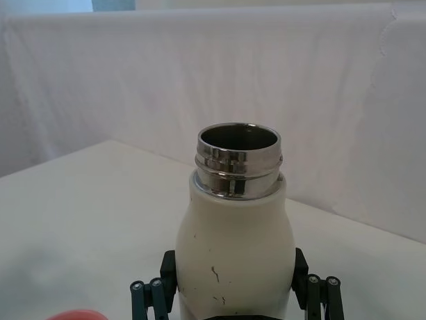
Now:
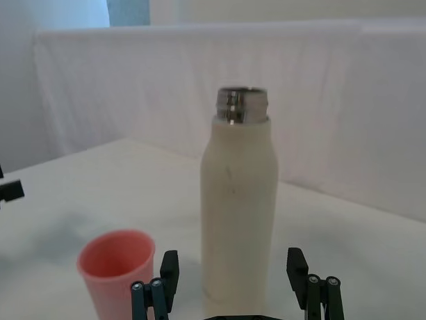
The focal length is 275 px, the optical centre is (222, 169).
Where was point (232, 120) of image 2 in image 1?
[222, 192]
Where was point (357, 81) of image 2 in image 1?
[386, 85]
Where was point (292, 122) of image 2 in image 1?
[301, 132]
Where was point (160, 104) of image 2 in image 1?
[147, 104]
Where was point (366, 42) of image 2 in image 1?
[401, 35]
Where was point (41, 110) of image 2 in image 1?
[19, 107]
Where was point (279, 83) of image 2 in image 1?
[286, 84]
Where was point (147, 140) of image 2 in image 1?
[134, 143]
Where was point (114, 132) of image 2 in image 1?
[98, 133]
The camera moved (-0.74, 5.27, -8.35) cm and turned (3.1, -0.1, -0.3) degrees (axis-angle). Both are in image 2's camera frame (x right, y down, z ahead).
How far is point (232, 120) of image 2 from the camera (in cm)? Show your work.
In image 1: (222, 192)
Lens distortion: small
Corrected for the turn = (222, 192) rotated by (-3.1, 0.1, 0.3) degrees = (222, 207)
Disparity in y = 207 - 120 = 87 px
Pixels from centre = 207 - 169 = 38 px
Depth = (focal length × move down - pixels from centre × move ahead) / disparity = (275 × 5.27 - 38 × (-8.35)) / 87 = (1449.25 - (-317.3)) / 87 = 1766.55 / 87 = 20.3 cm
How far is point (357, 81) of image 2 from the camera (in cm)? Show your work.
In image 1: (386, 85)
Lens distortion: small
Corrected for the turn = (386, 85) rotated by (-3.1, 0.1, 0.3) degrees = (385, 102)
Disparity in x = 385 - 357 = 28 px
Pixels from centre = 385 - 222 = 163 px
Depth = (focal length × move right - pixels from centre × move ahead) / disparity = (275 × (-0.74) - 163 × (-8.35)) / 28 = (-203.5 - (-1361.05)) / 28 = 1157.55 / 28 = 41.3 cm
